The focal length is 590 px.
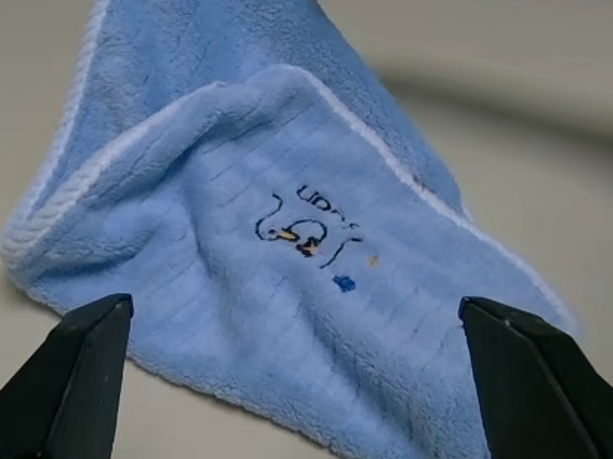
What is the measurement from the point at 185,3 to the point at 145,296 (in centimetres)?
16.7

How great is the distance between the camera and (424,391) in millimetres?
219

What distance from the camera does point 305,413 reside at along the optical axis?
0.742 feet

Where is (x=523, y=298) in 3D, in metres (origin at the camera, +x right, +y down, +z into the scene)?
(0.100, 0.033, 0.283)

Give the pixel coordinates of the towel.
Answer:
(271, 239)

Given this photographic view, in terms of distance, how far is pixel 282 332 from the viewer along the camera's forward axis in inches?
9.74

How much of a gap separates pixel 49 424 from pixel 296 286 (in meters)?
0.194

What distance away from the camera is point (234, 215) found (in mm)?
293

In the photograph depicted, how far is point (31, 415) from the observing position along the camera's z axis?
0.073 m

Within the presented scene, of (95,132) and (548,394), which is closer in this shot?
(548,394)

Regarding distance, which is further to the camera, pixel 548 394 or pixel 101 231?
pixel 101 231

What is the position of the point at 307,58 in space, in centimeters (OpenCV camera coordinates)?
(0.0, -10.0, 35.0)

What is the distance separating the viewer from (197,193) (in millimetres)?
296

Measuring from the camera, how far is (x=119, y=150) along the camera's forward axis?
0.881 feet

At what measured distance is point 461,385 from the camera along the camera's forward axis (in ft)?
0.728

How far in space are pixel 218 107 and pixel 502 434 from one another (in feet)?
0.784

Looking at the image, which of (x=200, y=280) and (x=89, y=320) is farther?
(x=200, y=280)

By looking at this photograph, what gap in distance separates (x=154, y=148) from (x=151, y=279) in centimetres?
6.3
